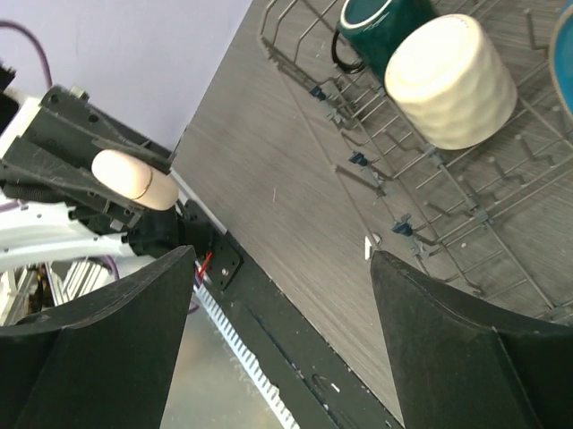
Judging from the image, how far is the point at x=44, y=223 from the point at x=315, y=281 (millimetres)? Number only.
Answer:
329
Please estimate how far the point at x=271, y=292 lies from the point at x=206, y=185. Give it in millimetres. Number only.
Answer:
259
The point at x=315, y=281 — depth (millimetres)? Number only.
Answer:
463
